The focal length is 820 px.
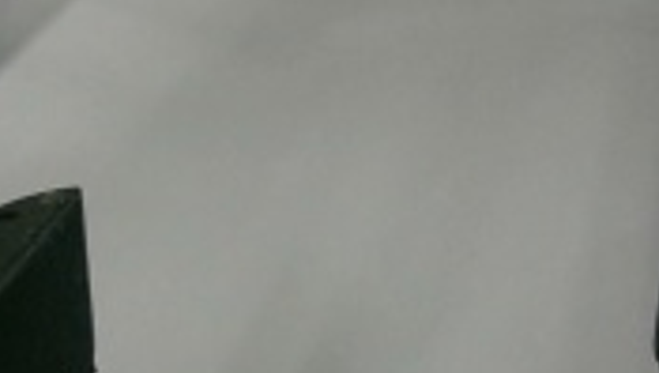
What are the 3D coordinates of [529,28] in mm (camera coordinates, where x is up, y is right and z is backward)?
(55, 69, -284)

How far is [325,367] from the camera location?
7.36 inches

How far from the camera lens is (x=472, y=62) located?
26.8cm

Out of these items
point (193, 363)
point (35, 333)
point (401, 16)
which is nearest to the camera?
point (35, 333)

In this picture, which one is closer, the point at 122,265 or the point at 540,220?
the point at 122,265

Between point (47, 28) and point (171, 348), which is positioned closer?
point (171, 348)

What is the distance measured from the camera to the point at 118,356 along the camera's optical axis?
0.594ft

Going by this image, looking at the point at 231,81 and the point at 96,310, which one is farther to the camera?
the point at 231,81

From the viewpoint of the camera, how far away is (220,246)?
0.205 m

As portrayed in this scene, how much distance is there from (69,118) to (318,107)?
0.072 m

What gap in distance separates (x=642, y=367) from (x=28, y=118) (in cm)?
17.3

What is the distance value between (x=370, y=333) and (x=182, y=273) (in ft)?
0.156

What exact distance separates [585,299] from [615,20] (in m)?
0.128

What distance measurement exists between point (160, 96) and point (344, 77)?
0.057 m

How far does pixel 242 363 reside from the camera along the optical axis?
185mm

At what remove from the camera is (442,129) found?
245 mm

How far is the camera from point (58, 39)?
24.6 centimetres

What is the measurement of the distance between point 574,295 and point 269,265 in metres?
0.079

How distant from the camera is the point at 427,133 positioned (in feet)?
0.795

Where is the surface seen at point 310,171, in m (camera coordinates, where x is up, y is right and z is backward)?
(0.004, -0.005, -0.226)

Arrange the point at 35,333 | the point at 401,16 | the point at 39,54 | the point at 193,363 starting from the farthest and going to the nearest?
the point at 401,16 → the point at 39,54 → the point at 193,363 → the point at 35,333

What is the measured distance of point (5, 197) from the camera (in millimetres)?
205

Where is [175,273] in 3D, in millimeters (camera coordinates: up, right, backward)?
(-21, -38, -198)
